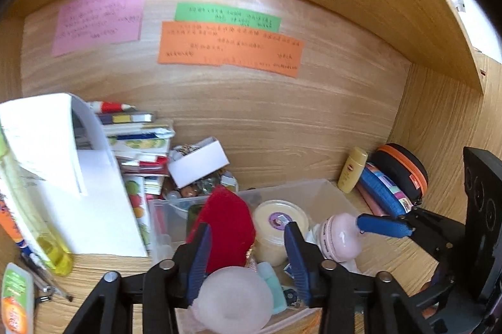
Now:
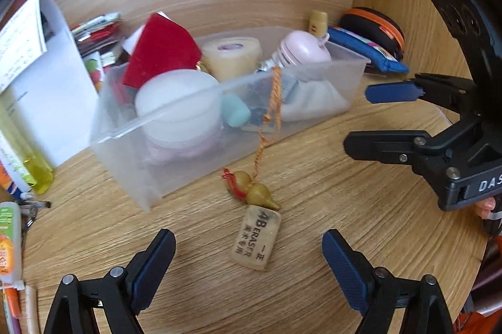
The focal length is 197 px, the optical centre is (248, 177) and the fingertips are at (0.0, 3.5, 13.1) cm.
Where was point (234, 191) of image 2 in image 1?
out of view
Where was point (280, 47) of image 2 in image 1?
[324, 227]
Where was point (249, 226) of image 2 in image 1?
out of view
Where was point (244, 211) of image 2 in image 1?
out of view
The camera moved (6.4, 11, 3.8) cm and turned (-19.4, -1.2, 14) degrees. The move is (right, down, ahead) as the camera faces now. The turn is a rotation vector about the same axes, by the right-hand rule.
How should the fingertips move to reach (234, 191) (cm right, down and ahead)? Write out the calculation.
Same point in image 1: out of view, so can't triangulate
Depth ≈ 13.4 cm
Right of the camera = (x - centre x) × depth / focal length = (234 - 248) × 13.4 / 197 = -1.0 cm
Down from the camera = (y - centre y) × depth / focal length = (191 - 177) × 13.4 / 197 = 1.0 cm
Offset = (right, down, depth) - fingertips = (-1.0, 1.0, 13.4) - (0.0, 3.5, 13.1) = (-1.0, -2.5, 0.3) cm
Between the fingers? no
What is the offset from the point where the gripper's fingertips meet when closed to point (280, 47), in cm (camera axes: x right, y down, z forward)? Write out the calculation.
Same point in image 1: (324, 227)
Lens distortion: too large to triangulate
Depth ≈ 17.9 cm
Right of the camera ≈ 3.5 cm
Down from the camera ≈ -14.3 cm
Offset = (right, down, depth) - fingertips = (3.5, -14.3, 17.9) - (0.0, 3.5, 13.1) = (3.5, -17.8, 4.8) cm
Between the fingers? no
